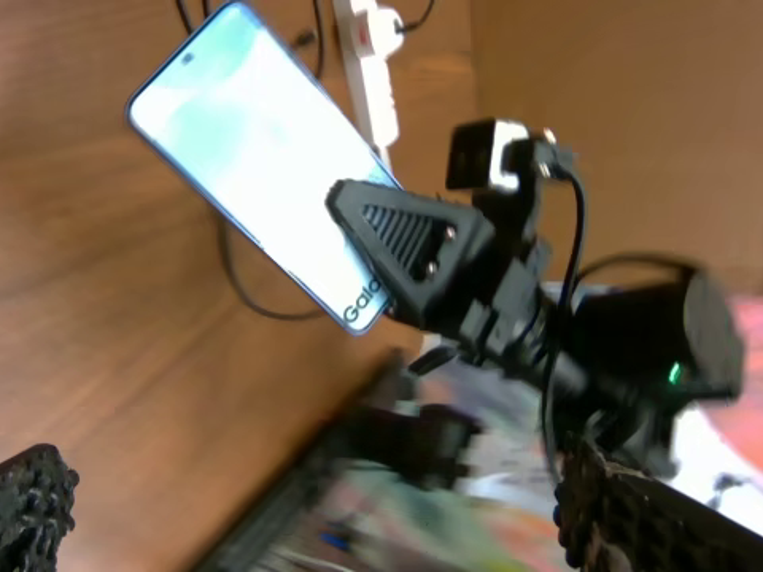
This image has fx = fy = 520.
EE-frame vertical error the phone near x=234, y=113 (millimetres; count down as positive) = -41
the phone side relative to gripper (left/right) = left
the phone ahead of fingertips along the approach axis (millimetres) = 166
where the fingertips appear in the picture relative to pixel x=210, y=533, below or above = above
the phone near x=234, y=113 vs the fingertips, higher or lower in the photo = higher
